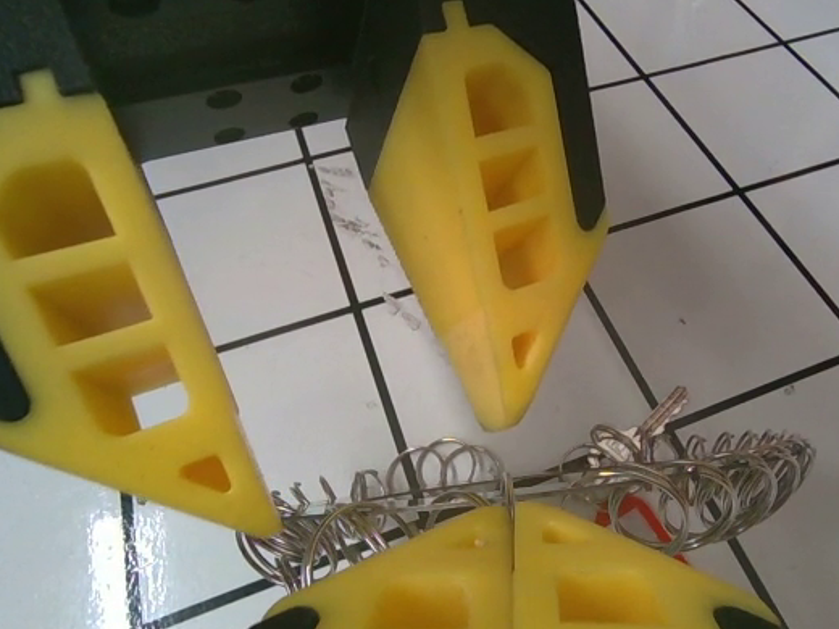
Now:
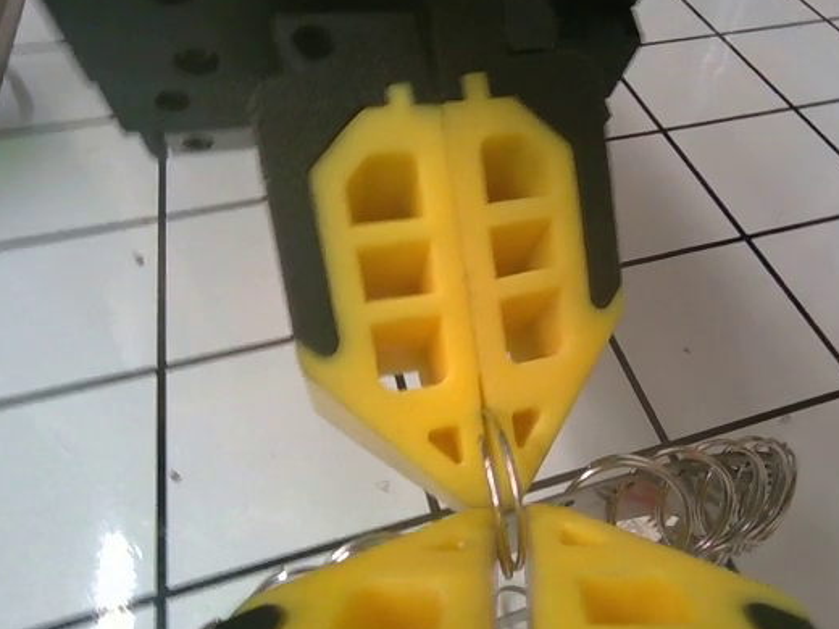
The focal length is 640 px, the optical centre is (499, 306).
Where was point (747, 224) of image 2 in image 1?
[739, 176]
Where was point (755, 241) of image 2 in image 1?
[749, 194]
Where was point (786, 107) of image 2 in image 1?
[775, 42]
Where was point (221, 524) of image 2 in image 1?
[195, 549]
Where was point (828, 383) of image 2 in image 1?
[832, 346]
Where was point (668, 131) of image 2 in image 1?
[651, 77]
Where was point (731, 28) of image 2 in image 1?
out of view
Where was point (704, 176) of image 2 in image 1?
[691, 125]
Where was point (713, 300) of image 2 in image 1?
[708, 263]
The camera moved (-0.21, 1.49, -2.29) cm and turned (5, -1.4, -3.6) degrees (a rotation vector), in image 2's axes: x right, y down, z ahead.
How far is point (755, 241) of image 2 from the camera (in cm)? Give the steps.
Match in image 1: (749, 194)
Lens distortion: small
Without the rotation = (749, 194) rotated by (-5, 1.4, 3.6) degrees = (769, 266)
Parallax in y = 266 - 241 = 25 px
Pixels from centre = 266 - 306 = -40 px
Depth = (focal length · move down - pixels from centre · move ahead) / parallax = (640 · 1.49 - (-40) · (-2.29)) / 25 = (953.6 - 91.6) / 25 = 862 / 25 = 34.5 cm
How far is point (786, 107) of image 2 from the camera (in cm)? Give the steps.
Match in image 1: (775, 42)
Lens distortion: small
Without the rotation = (775, 42) rotated by (-5, 1.4, 3.6) degrees = (799, 120)
Parallax in x = 799 - 786 = 13 px
Pixels from centre = 799 - 499 = 300 px
Depth = (focal length · move right - pixels from centre · move ahead) / parallax = (640 · (-0.21) - 300 · (-2.29)) / 13 = (-134.4 - (-687)) / 13 = 552.6 / 13 = 42.5 cm
